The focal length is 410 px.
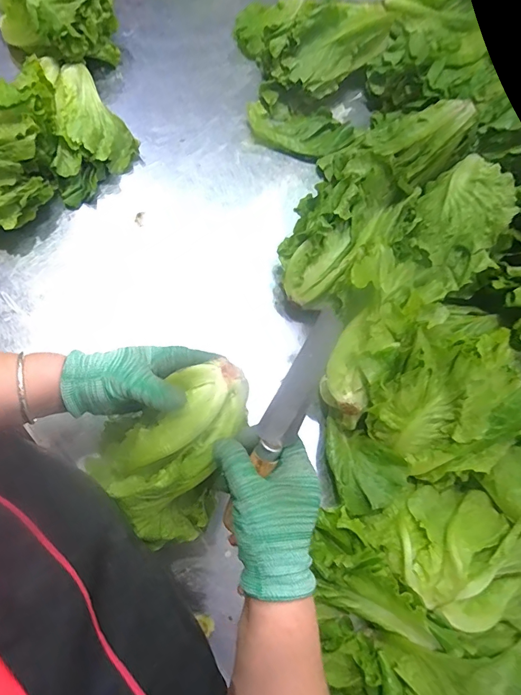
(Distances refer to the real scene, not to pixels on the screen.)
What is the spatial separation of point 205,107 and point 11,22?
0.884ft

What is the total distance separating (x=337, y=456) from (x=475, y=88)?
47.9 centimetres

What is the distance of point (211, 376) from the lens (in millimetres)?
331

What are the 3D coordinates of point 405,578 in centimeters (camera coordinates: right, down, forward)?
(12.6, 21.8, 40.4)

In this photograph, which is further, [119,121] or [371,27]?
[371,27]

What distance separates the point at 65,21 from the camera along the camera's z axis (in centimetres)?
49.5

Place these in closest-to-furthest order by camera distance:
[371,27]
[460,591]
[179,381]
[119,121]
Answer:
1. [179,381]
2. [460,591]
3. [119,121]
4. [371,27]

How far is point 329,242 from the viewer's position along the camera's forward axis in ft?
1.538

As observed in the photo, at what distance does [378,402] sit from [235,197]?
32.2 centimetres

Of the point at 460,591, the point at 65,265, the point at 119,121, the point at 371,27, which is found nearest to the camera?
the point at 460,591

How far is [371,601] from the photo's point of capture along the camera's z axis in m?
0.406

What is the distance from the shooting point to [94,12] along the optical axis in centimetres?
51.3

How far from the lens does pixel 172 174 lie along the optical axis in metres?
0.544

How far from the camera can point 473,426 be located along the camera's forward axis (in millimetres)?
414

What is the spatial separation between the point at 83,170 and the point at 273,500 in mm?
451

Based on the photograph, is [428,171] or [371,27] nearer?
[428,171]

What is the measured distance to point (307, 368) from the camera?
0.926ft

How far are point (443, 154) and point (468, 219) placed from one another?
0.086 metres

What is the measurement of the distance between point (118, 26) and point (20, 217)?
1.058 feet

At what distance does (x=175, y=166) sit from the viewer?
1.805 ft

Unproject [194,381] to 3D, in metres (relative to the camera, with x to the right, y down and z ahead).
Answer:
(-0.060, 0.029, 0.331)

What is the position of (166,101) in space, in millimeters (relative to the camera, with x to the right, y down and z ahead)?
(-141, -342, 577)

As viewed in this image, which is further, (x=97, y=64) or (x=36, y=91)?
(x=97, y=64)
